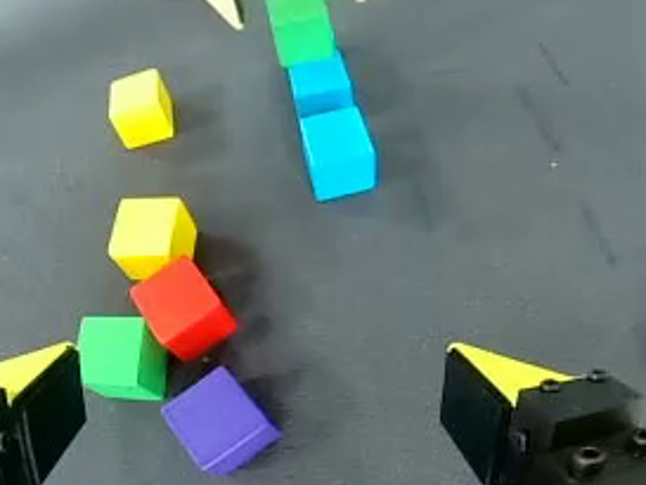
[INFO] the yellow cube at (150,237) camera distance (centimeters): 21
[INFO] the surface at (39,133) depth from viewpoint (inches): 12
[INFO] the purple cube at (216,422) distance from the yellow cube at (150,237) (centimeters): 9
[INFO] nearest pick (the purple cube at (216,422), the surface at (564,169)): purple cube at (216,422)
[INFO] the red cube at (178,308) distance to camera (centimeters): 19
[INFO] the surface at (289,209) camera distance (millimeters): 248
